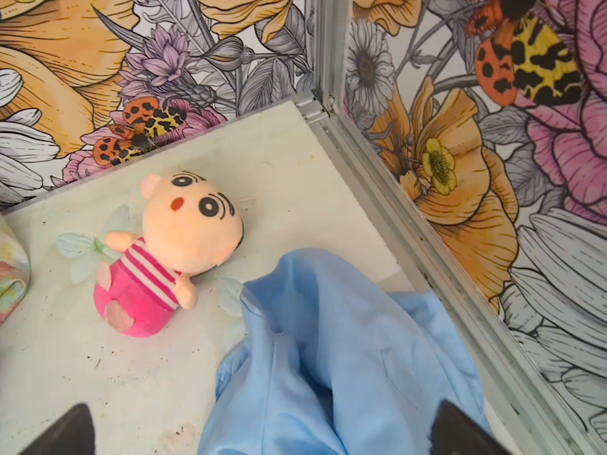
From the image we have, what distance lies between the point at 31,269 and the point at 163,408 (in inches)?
10.14

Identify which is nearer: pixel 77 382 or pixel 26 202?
pixel 77 382

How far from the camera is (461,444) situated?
0.266 ft

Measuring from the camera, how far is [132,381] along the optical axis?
0.344 metres

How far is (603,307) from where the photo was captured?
0.305 meters

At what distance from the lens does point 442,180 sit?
16.95 inches

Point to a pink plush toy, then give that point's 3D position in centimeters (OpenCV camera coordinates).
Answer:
(169,263), at (-14.1, 3.5, 34.0)

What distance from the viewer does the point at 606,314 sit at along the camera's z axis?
1.003ft

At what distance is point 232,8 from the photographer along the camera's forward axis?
1.406 feet

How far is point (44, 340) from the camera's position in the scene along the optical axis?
14.33 inches

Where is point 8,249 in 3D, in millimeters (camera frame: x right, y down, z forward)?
(-380, 26, 395)

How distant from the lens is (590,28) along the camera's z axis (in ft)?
0.786

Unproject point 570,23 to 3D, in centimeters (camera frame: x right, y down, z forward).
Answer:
(17.3, -12.6, 24.8)

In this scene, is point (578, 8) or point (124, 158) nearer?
point (578, 8)

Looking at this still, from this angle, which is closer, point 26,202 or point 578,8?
point 578,8

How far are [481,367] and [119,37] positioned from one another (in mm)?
534

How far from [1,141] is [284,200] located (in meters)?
0.382

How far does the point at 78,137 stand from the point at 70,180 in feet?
0.264
